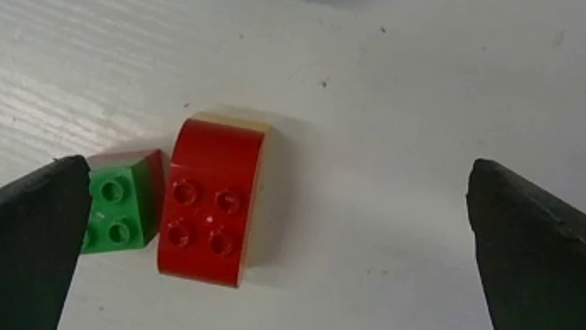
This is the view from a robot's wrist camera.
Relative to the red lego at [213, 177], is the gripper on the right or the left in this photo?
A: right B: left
A: right
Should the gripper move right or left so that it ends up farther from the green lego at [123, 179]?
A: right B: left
A: right
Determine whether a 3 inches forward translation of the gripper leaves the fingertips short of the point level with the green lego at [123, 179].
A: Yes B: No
B: No
